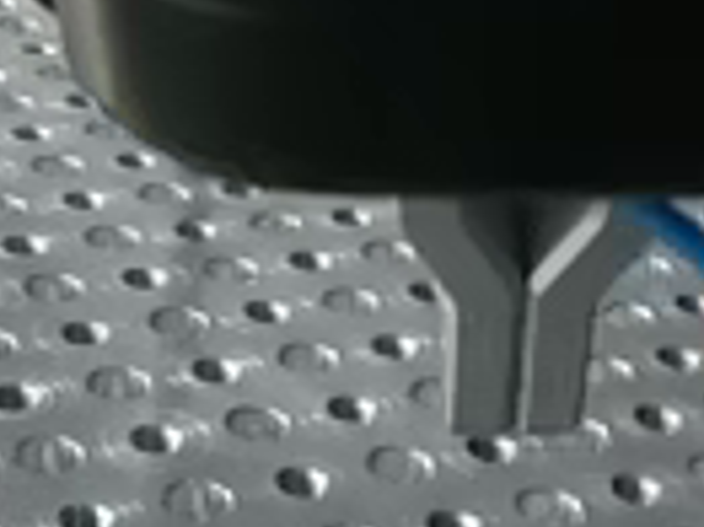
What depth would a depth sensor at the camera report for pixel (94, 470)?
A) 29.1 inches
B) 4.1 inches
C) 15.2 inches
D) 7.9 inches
D)
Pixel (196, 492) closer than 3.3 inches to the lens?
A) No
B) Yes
A)
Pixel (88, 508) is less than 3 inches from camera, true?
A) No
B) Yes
A)
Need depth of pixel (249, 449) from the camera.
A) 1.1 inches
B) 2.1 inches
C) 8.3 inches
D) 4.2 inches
C)
